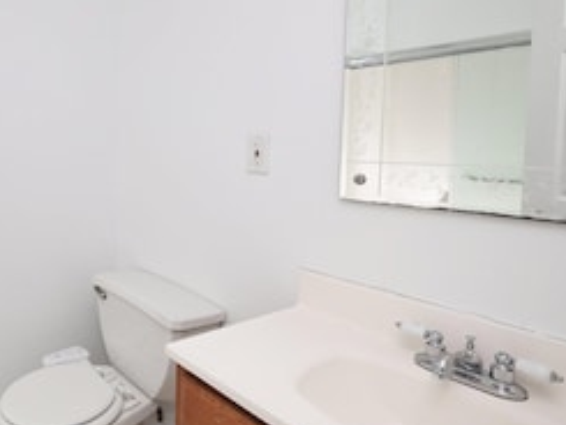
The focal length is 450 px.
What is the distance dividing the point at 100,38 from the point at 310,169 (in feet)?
3.44

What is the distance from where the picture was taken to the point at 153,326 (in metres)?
1.43

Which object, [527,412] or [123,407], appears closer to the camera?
[527,412]

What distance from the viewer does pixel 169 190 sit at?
1.64m

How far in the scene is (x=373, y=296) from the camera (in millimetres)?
1230

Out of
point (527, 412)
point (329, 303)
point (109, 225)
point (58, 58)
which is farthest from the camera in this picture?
point (109, 225)

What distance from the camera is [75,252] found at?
5.65 ft

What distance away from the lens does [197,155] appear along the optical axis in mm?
1541

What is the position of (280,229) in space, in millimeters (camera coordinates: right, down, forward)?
(-45, 43, 1385)

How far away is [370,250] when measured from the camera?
1.25 metres

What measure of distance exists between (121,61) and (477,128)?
1272mm

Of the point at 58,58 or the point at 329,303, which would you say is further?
the point at 58,58

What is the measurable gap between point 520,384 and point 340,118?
0.63 metres

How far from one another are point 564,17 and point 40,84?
1435 millimetres

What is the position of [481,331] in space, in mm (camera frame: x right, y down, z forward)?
(329, 222, 1127)

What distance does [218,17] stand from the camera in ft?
4.70

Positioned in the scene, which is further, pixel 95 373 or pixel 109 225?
pixel 109 225

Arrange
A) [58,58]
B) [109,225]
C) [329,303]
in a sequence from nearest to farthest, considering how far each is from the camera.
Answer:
[329,303] < [58,58] < [109,225]

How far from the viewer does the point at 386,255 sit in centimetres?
123

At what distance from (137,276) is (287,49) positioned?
96 cm

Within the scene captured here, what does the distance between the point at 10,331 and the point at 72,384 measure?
0.42m

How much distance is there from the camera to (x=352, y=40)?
1209 millimetres

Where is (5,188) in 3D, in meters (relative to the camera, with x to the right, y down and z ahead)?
(-1.02, -0.08, 1.44)
